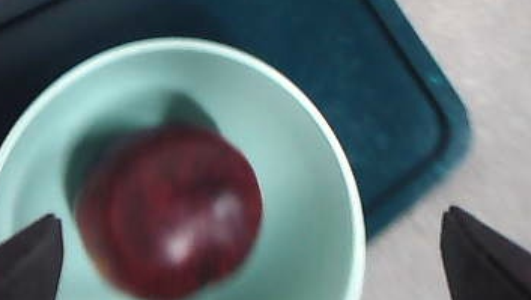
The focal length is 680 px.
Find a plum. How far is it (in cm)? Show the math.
Location: (169, 204)
Endpoints: (89, 251), (251, 170)
Size in the image = √((251 − 89)² + (251 − 170)²) = 181 px
Actual size ≈ 6.0 cm
Depth = focal length × actual size / size in the image = 680 × 6.0 / 181 = 22.5 cm
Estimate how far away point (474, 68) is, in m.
0.334
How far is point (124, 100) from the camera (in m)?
0.256
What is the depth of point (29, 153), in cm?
22.3
